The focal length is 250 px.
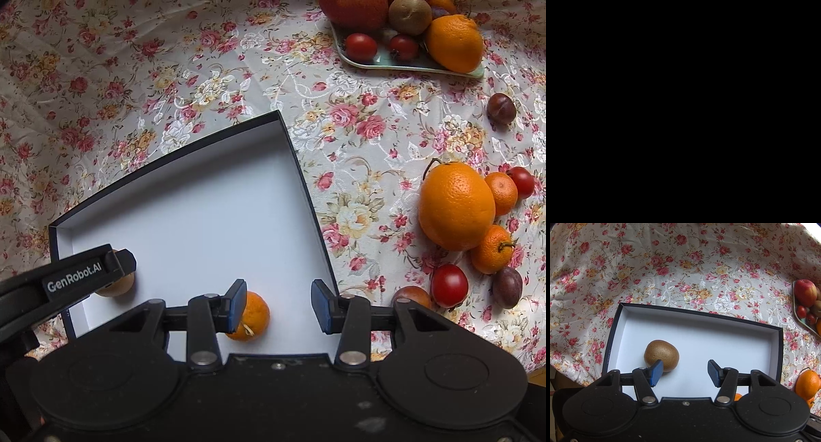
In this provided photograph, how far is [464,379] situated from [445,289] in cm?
15.6

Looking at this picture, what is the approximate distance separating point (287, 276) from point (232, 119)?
0.164 m

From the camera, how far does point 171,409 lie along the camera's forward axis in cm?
3.8

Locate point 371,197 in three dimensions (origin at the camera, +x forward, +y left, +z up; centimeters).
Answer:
(21.0, -7.8, 2.2)

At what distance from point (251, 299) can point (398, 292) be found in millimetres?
118

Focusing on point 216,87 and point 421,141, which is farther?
point 216,87

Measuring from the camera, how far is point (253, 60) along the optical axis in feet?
0.817

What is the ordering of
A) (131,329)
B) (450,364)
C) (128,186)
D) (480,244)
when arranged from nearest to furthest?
1. (450,364)
2. (131,329)
3. (480,244)
4. (128,186)

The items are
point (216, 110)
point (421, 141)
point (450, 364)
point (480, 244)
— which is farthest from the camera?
point (216, 110)

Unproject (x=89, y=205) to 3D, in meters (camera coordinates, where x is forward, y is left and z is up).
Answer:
(0.230, 0.218, 0.020)

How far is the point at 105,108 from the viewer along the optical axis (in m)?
0.261

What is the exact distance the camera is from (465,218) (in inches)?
5.54

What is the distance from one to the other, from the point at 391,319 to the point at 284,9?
14.17 inches

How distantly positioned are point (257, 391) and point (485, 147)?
284mm

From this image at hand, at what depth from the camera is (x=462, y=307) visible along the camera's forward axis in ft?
0.598

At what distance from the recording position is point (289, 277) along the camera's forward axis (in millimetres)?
213

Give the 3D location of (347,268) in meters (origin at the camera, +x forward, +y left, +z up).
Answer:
(0.207, -0.057, -0.038)

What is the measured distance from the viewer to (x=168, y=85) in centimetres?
27.0

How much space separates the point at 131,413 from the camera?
33mm

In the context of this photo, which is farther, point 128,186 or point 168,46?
point 168,46

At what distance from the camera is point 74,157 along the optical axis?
0.897ft

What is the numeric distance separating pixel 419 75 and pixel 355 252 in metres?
0.206

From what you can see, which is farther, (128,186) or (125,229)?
(125,229)
